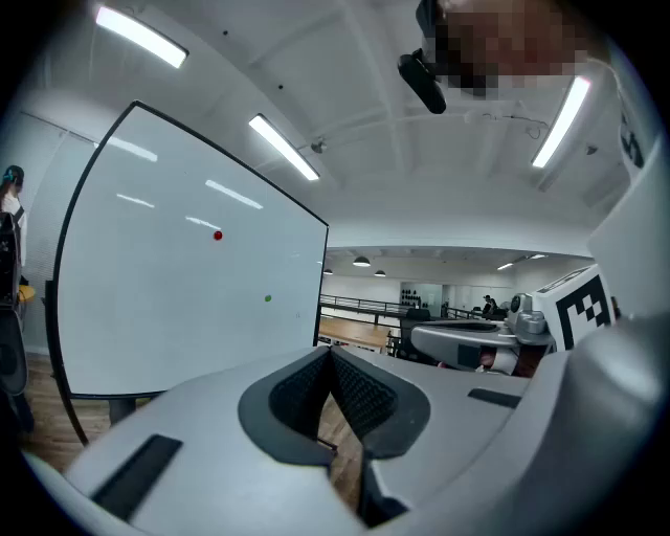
### Give the pixel coordinates of a red magnet.
<218, 235>

### Tell which is farther away: pixel <281, 370> or pixel <302, 238>.
pixel <302, 238>

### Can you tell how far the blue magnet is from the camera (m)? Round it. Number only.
Not in the image

### Checking: how far is pixel <320, 176> from my camera right now (m)? Round it. Number only.
2.97

